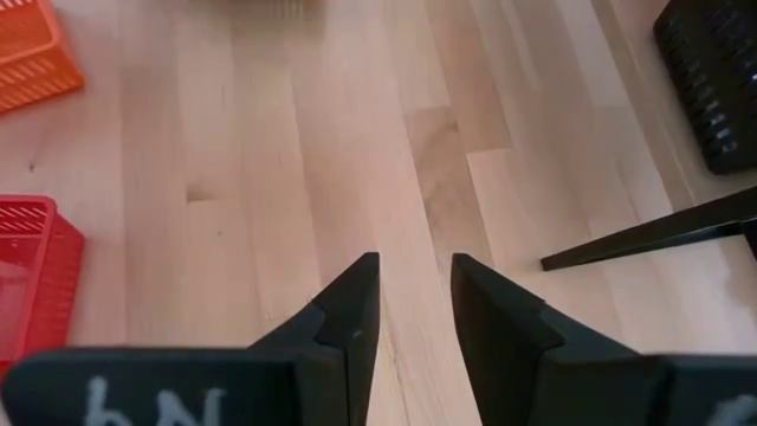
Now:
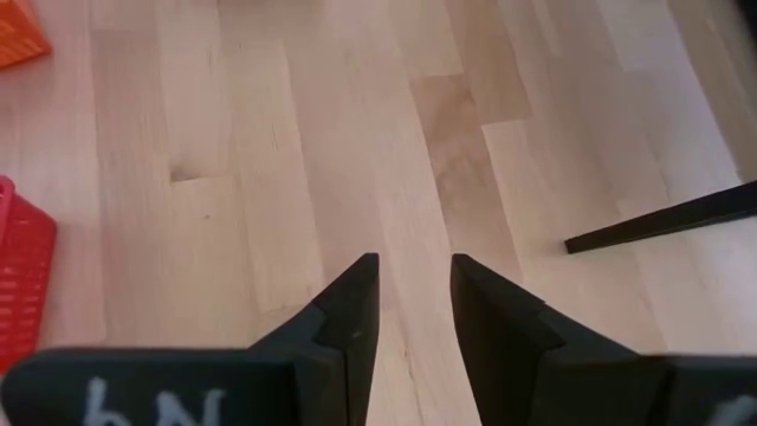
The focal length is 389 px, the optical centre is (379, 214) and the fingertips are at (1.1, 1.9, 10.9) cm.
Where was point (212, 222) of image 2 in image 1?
[223, 237]
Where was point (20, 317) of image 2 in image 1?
[53, 322]
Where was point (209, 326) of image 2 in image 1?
[218, 330]
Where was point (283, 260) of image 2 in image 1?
[285, 272]
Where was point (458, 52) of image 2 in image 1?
[446, 87]
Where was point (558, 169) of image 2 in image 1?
[535, 195]
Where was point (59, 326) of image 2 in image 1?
[84, 329]
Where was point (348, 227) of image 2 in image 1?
[344, 243]
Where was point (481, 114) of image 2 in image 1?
[466, 143]
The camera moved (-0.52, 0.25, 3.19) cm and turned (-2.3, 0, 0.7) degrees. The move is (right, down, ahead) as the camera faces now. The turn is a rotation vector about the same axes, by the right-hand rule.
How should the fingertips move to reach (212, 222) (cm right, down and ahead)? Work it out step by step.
Same point in image 1: (223, 237)
Lens distortion: small, but the point shifts too little to triangulate reliably
Depth ≈ 26.4 cm
Right of the camera = (x − centre x) × depth / focal length = (212 − 379) × 26.4 / 389 = -11.3 cm
Down from the camera = (y − centre y) × depth / focal length = (222 − 214) × 26.4 / 389 = 0.5 cm
Offset = (right, down, depth) − fingertips = (-11.3, 0.5, 26.4) − (1.1, 1.9, 10.9) = (-12.4, -1.4, 15.5) cm
Is that point where the fingertips would close? no
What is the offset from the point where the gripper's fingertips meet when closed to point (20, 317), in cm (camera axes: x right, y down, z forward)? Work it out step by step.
Same point in image 1: (53, 322)
Lens distortion: small
Corrected for the turn = (53, 322) rotated by (2.3, 0, -0.7) degrees = (58, 309)
Parallax in x = 58 − 20 = 38 px
Pixels from centre = 58 − 379 = -321 px
Depth = (focal length × move right − pixels from centre × move ahead) / parallax = (389 × (-0.52) − (-321) × 3.19) / 38 = (-202.28 − (-1023.99)) / 38 = 821.71 / 38 = 21.6 cm
Right of the camera ≈ -20.2 cm
Down from the camera ≈ 5.8 cm
Offset = (right, down, depth) − fingertips = (-20.2, 5.8, 21.6) − (1.1, 1.9, 10.9) = (-21.3, 3.9, 10.7) cm
Is that point where the fingertips would close? no
